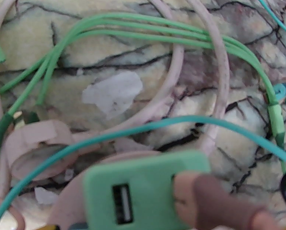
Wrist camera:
| measured depth of the light green plug located at [140, 191] (centimeters) | 6.9 |
| camera range to point [74, 78] (centimeters) | 14.3 |
| real distance the light green plug located at [140, 191] to point [284, 213] (centimeters) | 16.4 |
| depth of point [196, 68] (centimeters) | 15.8 |
